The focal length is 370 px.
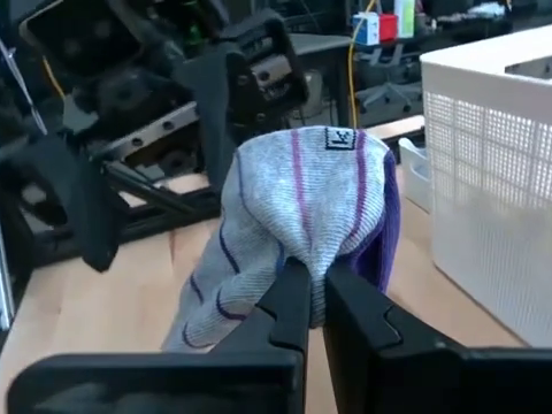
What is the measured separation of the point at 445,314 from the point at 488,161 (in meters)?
0.154

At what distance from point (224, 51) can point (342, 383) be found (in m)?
0.159

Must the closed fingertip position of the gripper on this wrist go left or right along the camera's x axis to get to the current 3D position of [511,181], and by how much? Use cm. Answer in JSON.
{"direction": "right", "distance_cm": 15.5}

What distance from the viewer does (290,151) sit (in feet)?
0.376

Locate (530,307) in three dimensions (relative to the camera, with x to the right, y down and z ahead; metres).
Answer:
(0.199, 0.079, 0.284)

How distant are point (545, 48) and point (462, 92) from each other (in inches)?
6.61

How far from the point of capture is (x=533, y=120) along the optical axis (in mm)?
226

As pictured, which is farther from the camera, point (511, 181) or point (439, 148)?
point (439, 148)

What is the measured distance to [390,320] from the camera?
66mm

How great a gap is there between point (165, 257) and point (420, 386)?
0.483m

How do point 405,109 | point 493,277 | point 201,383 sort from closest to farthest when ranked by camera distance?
point 201,383 < point 493,277 < point 405,109

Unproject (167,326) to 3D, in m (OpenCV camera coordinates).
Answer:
(-0.113, 0.124, 0.387)

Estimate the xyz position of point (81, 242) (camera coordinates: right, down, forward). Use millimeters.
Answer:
(-84, 15, 161)

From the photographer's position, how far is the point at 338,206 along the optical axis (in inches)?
4.03

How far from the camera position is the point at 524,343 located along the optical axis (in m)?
0.306

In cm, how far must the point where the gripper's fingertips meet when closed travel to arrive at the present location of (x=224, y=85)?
11.1

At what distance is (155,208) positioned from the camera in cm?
57.2

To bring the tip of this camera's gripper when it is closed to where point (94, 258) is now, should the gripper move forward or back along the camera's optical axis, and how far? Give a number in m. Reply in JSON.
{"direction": "forward", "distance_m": 0.049}

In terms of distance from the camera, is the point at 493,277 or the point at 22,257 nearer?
the point at 493,277

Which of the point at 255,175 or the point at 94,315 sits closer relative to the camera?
the point at 255,175

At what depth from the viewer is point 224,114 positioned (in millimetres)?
175

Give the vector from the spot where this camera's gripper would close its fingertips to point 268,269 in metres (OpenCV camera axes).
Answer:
(-0.015, 0.000, -0.001)

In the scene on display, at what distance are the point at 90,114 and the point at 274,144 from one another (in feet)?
0.458

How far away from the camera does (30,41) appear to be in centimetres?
17.8

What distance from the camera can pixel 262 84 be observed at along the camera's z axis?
20.7 cm

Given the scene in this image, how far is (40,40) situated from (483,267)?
355mm

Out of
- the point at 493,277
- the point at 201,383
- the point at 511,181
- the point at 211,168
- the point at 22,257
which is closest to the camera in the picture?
the point at 201,383
